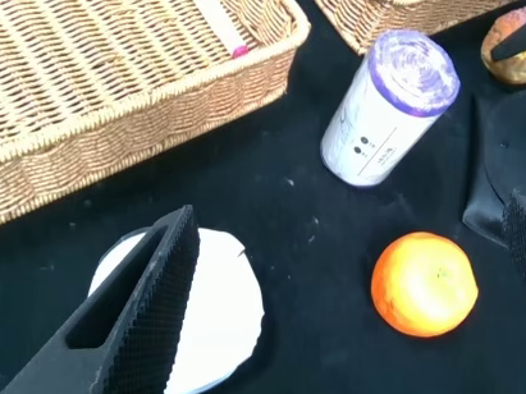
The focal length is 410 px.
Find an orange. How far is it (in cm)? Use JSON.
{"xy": [422, 282], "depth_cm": 28.0}
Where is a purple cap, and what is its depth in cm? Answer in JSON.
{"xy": [415, 77], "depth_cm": 25.8}
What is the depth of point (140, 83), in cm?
31.1
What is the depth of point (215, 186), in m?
0.310
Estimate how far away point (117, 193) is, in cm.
28.6
